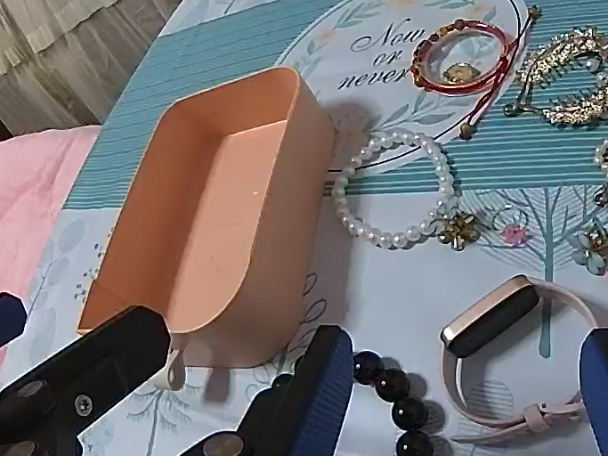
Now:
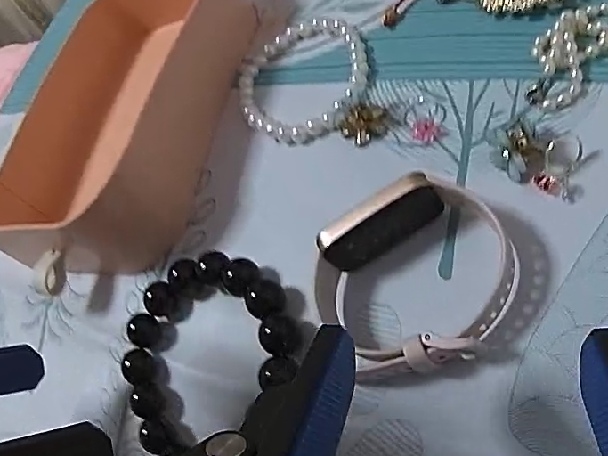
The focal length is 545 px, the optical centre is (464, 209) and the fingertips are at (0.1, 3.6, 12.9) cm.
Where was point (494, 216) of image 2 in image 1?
[582, 304]
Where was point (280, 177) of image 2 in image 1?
[384, 278]
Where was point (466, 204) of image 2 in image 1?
[557, 296]
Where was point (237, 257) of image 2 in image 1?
[361, 351]
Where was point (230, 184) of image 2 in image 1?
[337, 285]
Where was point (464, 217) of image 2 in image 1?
[555, 306]
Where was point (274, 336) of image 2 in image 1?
[406, 416]
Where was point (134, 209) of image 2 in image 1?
[250, 310]
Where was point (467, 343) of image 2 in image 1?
[575, 407]
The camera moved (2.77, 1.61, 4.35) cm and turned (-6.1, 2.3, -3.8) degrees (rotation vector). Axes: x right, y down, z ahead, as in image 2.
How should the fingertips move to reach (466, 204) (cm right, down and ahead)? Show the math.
Match in image 1: (557, 296)
Lens distortion: small
With the camera's turn undone = (557, 296) rotated by (6.1, -2.3, 3.8) degrees = (530, 242)
Shift in x = 530 − 466 = 64 px
Pixels from centre = 530 − 464 = 66 px
Depth = (focal length × move right − pixels from centre × move ahead) / shift = (545 × 2.77 − 66 × 4.35) / 64 = (1509.65 − 287.1) / 64 = 1222.55 / 64 = 19.1 cm
Right of the camera = (x − centre x) × depth / focal length = (466 − 464) × 19.1 / 545 = 0.1 cm
Down from the camera = (y − centre y) × depth / focal length = (204 − 209) × 19.1 / 545 = -0.2 cm
From the fingertips = (right, down, depth) − fingertips = (0.1, -0.2, 19.1) − (0.1, 3.6, 12.9) = (0.0, -3.8, 6.2) cm
Between the fingers? no
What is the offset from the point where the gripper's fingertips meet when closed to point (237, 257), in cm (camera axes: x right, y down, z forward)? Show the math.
Match in image 1: (361, 351)
Lens distortion: too large to triangulate
Depth ≈ 19.6 cm
Right of the camera ≈ -8.8 cm
Down from the camera ≈ 1.9 cm
From the fingertips = (right, down, depth) − fingertips = (-8.8, 1.9, 19.6) − (0.1, 3.6, 12.9) = (-8.9, -1.7, 6.7) cm
Between the fingers? no
